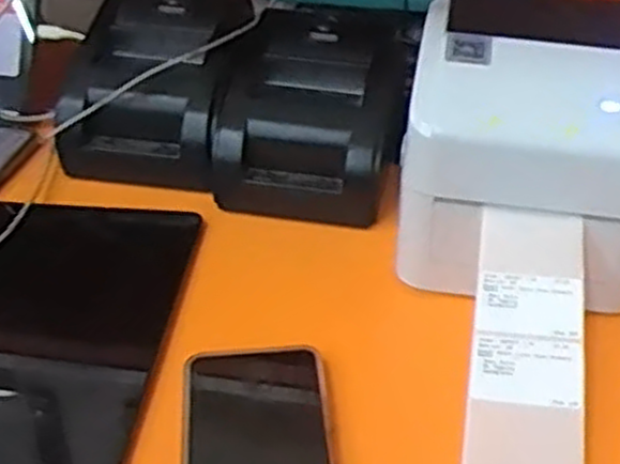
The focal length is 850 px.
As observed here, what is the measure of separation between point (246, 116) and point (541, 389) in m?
0.32

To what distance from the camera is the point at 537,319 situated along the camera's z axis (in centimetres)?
48.7

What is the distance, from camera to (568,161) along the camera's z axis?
0.50 metres

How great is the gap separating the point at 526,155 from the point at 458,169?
42 millimetres

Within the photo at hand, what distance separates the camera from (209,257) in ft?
2.06

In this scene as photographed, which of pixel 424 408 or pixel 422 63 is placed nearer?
pixel 422 63

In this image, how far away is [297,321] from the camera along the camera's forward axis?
0.63 meters

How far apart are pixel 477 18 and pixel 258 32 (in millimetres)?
194

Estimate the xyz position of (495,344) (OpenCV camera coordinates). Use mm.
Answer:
(107, 65, 481)

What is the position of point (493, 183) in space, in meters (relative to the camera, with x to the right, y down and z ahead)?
(0.114, -0.030, 0.518)

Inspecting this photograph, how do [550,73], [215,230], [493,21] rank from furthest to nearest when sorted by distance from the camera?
[215,230]
[493,21]
[550,73]

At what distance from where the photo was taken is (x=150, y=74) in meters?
0.66

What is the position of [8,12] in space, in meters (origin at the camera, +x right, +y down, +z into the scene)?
(-0.243, -0.179, 0.708)

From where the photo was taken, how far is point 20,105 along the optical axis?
772 mm

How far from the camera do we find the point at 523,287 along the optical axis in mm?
499

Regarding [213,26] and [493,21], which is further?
[213,26]

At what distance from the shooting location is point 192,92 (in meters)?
0.67

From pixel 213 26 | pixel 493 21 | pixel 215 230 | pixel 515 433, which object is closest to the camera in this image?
pixel 515 433

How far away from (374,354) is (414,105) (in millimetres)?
214

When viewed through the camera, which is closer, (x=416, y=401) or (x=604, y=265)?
(x=604, y=265)

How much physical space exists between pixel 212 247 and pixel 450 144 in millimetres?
210

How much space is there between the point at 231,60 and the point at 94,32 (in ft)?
0.38

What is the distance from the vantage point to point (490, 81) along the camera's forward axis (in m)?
0.52
